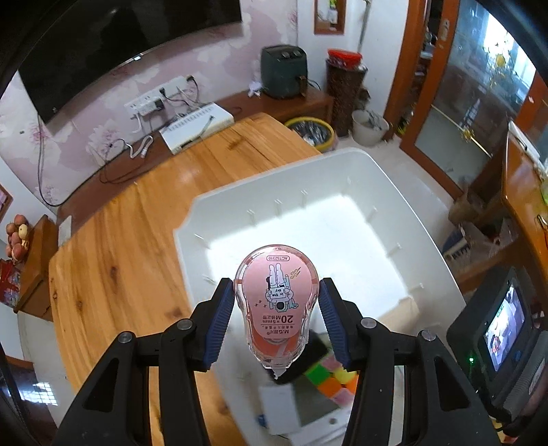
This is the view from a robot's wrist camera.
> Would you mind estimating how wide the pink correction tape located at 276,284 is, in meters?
Probably around 0.040 meters.
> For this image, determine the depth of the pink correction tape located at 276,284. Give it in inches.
4.3 inches or so.
